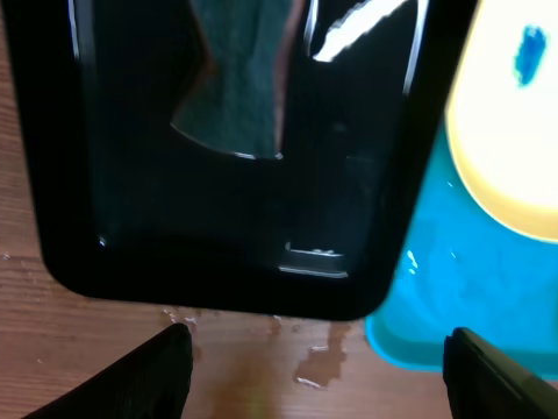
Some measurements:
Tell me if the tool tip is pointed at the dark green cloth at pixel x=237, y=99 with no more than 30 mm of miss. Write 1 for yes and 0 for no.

0

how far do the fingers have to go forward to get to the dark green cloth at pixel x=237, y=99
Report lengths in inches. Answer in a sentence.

The approach depth from the fingertips to the dark green cloth at pixel x=237, y=99 is about 4.4 in.

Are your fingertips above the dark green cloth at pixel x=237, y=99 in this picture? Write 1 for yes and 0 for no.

0.

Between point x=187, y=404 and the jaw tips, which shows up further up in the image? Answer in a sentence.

In the image, the jaw tips appear further up.

